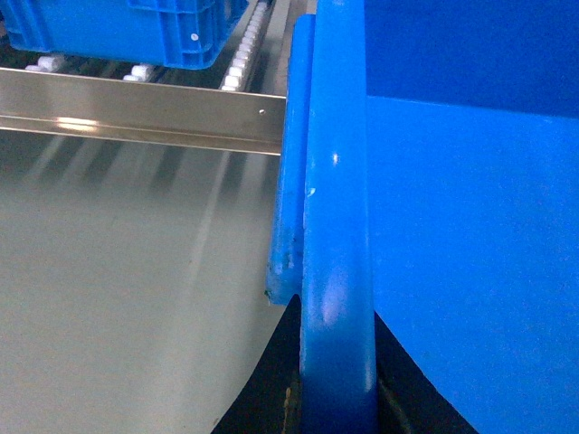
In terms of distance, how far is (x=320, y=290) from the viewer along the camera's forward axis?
0.07 m

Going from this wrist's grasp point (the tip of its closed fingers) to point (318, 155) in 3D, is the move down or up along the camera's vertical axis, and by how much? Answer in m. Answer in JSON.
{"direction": "up", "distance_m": 0.039}

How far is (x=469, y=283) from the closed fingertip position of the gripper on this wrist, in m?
0.19

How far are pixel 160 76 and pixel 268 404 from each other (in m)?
0.65

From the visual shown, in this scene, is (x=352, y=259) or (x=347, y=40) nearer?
(x=352, y=259)

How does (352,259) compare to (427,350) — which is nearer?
(352,259)

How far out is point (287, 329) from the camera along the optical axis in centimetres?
8.1

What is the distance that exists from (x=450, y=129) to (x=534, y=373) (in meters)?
0.19

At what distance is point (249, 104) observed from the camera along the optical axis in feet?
1.59

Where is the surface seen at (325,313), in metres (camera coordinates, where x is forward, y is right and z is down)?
(0.071, 0.005, 0.017)

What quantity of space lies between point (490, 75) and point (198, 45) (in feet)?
1.48

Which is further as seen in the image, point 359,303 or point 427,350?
point 427,350

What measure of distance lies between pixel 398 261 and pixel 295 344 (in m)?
0.19

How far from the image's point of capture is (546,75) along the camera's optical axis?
0.28 meters

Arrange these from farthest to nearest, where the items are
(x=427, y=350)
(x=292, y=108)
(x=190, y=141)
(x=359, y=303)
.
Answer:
(x=190, y=141) > (x=427, y=350) > (x=292, y=108) > (x=359, y=303)

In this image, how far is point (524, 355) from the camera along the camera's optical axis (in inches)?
9.18

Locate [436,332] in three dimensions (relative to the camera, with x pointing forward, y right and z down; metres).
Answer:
(0.233, 0.089, 0.070)

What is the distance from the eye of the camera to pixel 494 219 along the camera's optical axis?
0.27 meters

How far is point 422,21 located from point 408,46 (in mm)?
22

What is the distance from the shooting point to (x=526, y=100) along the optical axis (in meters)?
0.30

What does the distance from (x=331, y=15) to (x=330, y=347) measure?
0.10 m

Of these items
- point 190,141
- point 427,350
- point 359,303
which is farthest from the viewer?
point 190,141

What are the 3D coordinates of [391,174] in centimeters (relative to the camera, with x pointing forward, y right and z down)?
(27.7, 7.0, -3.8)

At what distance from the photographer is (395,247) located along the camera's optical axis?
0.26 meters

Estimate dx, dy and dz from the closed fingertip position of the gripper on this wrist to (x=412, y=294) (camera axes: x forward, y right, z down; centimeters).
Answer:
(14.3, 6.8, 2.4)

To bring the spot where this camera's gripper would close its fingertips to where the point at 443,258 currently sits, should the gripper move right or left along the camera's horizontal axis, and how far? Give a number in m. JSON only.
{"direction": "right", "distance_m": 0.093}

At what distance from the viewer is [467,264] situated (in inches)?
10.05
